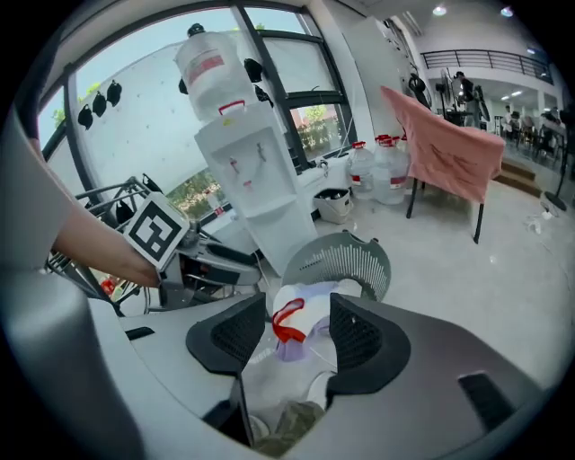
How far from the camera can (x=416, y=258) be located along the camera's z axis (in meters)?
0.580

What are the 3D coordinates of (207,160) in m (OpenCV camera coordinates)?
(-0.326, -0.257, 0.424)

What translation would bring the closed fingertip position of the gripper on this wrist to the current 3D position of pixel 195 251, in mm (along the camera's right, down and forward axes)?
(-123, -25, 47)

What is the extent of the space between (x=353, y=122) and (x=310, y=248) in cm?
175.9

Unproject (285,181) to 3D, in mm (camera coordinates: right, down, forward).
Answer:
(-39, -195, 541)

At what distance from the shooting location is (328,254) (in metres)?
0.568

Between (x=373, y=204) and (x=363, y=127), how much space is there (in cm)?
103.5

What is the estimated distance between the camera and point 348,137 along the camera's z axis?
1528 mm

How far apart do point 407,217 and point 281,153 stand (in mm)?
948

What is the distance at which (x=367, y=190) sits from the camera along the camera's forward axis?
1.102 metres

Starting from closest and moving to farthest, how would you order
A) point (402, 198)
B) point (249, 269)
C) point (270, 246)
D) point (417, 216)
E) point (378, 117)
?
point (249, 269) < point (270, 246) < point (417, 216) < point (402, 198) < point (378, 117)

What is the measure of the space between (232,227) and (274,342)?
0.696 metres

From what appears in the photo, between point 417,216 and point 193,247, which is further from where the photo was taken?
point 417,216

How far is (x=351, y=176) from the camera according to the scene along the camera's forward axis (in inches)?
45.08

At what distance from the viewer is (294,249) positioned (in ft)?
2.323

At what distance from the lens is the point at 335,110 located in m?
1.339

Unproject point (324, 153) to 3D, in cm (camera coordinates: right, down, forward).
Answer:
(35.0, -89.3, 145.8)

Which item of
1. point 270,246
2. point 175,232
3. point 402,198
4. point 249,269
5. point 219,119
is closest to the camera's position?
point 175,232

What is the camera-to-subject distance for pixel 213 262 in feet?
0.526

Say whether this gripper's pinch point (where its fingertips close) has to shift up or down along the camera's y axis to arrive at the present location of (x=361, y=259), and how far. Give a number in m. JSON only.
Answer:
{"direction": "down", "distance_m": 0.067}

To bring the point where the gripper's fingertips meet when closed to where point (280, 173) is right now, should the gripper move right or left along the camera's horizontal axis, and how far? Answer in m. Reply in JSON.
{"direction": "left", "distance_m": 0.049}

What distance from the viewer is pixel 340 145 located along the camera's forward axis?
1565mm

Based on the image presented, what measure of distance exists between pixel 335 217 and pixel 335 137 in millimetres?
1182

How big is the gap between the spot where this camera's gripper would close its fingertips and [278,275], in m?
0.778

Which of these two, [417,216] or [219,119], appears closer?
[219,119]

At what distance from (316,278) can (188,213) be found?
1.092m
